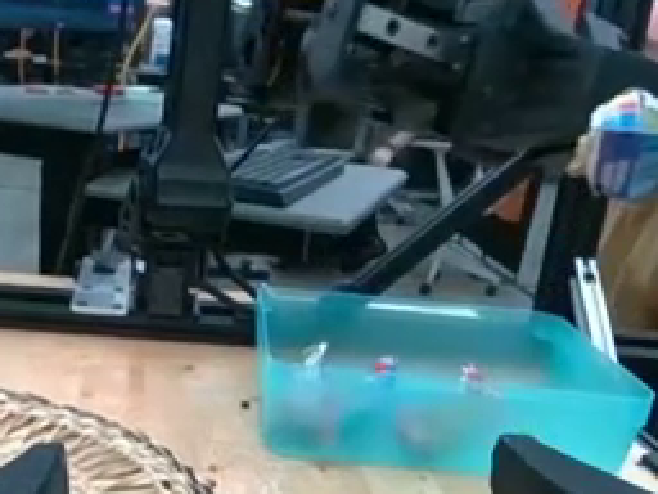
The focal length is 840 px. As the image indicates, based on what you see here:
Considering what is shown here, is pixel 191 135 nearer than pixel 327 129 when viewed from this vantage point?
No

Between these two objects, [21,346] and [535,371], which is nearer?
[21,346]

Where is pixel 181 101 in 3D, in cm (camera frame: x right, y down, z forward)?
(-12.1, -11.7, 67.6)

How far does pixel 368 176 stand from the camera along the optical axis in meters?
1.45

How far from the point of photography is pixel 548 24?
13.43 inches

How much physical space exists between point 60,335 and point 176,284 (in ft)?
0.37

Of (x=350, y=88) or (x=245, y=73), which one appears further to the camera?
(x=245, y=73)

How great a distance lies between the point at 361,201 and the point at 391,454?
0.69 m

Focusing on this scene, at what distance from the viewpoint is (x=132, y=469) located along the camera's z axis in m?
0.48

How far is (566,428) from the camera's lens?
0.56 m

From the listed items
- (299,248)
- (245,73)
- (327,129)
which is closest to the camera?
(327,129)

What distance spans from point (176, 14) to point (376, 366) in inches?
12.92

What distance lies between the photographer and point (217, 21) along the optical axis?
0.66 metres

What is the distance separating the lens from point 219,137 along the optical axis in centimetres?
72.1

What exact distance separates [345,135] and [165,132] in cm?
26.7

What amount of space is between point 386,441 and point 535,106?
282mm

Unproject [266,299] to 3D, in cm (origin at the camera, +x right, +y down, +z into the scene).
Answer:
(-5.4, 4.4, 69.6)

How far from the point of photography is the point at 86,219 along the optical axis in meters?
1.11

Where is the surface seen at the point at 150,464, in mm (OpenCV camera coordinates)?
(-110, 134, 495)

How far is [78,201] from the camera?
3.429 feet

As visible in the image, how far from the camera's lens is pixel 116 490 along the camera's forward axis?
1.511 feet

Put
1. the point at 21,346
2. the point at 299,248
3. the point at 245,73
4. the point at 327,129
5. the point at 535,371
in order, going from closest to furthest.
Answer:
1. the point at 327,129
2. the point at 245,73
3. the point at 21,346
4. the point at 535,371
5. the point at 299,248

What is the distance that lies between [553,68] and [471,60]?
3.0 cm
